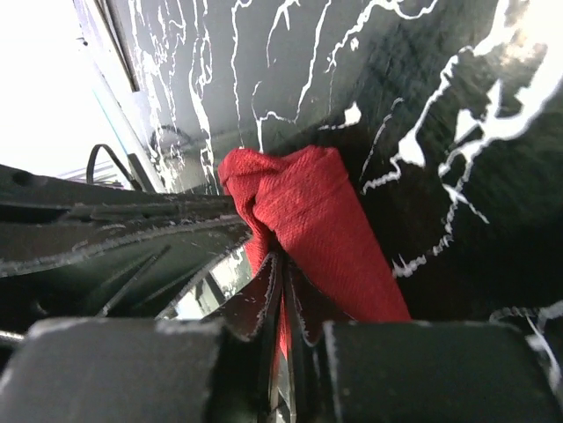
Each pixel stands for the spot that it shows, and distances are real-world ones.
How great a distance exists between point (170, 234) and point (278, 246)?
0.129 feet

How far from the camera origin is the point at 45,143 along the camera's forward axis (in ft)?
2.010

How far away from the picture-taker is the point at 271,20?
0.111m

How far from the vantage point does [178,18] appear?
170 millimetres

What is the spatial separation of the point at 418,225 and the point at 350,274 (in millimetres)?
24

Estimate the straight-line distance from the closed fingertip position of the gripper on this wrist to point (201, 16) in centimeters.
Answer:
11.2

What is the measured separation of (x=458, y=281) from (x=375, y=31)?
6.5 cm

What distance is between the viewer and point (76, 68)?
53.4cm

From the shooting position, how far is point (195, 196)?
136mm

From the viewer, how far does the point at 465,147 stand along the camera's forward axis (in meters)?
0.073

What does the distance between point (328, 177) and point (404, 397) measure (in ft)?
0.243

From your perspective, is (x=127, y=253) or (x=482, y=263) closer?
(x=482, y=263)

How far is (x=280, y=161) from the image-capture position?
106mm

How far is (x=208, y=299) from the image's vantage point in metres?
0.398

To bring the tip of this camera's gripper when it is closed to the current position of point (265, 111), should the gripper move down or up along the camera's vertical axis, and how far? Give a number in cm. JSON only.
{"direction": "up", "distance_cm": 6.0}

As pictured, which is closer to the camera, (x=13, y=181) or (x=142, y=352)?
(x=142, y=352)

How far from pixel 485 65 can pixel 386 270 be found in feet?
0.201

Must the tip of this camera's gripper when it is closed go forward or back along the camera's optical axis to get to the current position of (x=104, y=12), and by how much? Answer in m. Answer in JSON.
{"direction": "forward", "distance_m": 0.140}

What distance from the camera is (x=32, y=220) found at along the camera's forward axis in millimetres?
113

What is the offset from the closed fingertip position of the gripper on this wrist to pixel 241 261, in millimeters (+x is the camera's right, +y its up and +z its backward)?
(-29, -13, -91)

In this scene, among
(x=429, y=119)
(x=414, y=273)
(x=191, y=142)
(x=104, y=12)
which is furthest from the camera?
(x=104, y=12)

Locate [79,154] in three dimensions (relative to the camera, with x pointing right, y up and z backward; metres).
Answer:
(-0.408, 0.120, -0.678)

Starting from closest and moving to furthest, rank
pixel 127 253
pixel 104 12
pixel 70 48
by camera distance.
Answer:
pixel 127 253 → pixel 104 12 → pixel 70 48

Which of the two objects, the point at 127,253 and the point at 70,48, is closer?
the point at 127,253

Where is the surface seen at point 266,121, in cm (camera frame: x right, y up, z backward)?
(-0.7, 3.7, -13.7)

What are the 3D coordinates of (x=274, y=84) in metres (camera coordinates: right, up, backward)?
(-0.004, 0.047, -0.123)

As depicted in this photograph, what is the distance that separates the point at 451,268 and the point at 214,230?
0.081 m
